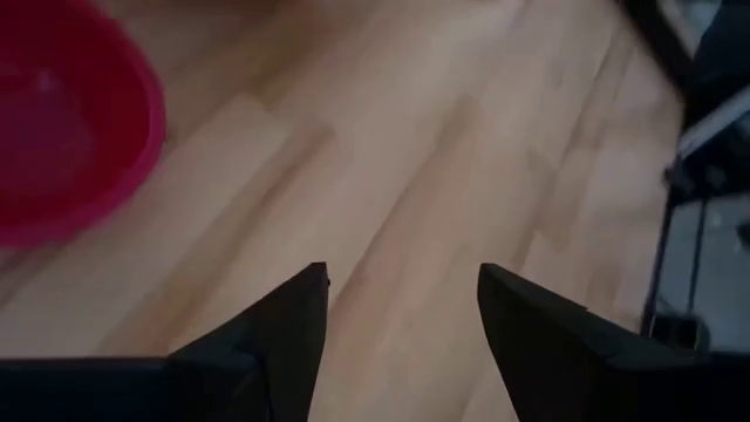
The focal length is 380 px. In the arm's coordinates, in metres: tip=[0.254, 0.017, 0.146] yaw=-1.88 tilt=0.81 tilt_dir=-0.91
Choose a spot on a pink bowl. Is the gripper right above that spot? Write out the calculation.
Pink bowl: pixel (59, 117)
Going straight down, the gripper lands at: (273, 307)
Offset right in the picture ≈ -0.122 m
Offset up in the picture ≈ 0.093 m
Picture right, in the arm's axes = (cos(yaw), sin(yaw)) = (cos(-1.88), sin(-1.88)) = (-0.304, -0.953)
Picture up, in the arm's axes = (-sin(yaw), cos(yaw)) = (0.953, -0.304)
Move = offset right × picture right + offset up × picture up = -0.122 × (-0.304, -0.953) + 0.093 × (0.953, -0.304) = (0.126, 0.088) m
Goal = tip + move = (0.254, 0.017) + (0.126, 0.088) = (0.380, 0.105) m
Length of the move = √(0.126² + 0.088²) = 0.154 m
Lined up (within 0.02 m)? 0.154 ≥ 0.02, so no
